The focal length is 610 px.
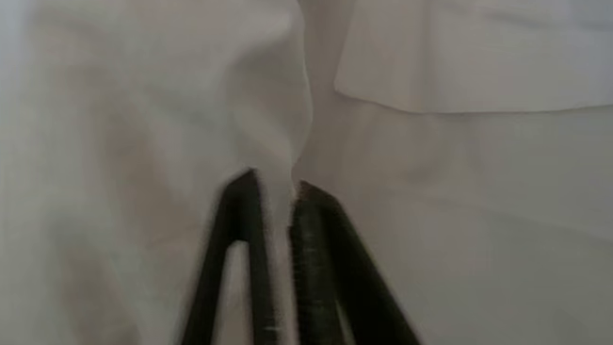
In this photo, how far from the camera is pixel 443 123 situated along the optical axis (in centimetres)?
19.7

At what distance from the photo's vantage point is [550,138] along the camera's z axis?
18.7 centimetres

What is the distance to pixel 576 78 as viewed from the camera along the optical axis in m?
0.18

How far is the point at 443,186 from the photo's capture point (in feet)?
0.65

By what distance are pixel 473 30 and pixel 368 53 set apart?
0.03 metres

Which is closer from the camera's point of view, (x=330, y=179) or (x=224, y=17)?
(x=224, y=17)

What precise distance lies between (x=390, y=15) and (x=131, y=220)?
108mm

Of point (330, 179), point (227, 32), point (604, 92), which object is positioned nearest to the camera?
point (227, 32)

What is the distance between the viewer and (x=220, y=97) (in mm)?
135

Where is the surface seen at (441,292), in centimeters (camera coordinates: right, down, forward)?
(4.2, 3.9, 19.9)

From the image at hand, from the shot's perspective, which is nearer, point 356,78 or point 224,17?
point 224,17

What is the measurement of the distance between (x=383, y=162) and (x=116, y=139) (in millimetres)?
91

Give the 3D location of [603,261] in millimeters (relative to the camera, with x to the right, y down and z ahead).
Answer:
(83, 26, 182)

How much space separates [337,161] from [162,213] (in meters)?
0.08

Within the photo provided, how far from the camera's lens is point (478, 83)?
193mm

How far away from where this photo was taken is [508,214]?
0.19 metres

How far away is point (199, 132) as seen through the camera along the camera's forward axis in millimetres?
140
